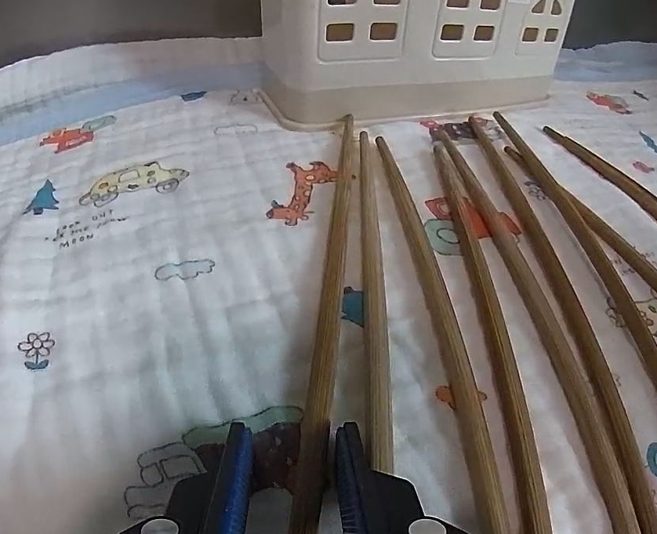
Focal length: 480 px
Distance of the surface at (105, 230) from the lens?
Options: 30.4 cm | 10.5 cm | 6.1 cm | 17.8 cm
17.8 cm
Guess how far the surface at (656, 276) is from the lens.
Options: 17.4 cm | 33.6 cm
17.4 cm
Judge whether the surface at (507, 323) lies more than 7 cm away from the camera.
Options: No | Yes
Yes
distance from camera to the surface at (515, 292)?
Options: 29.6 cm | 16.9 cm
16.9 cm
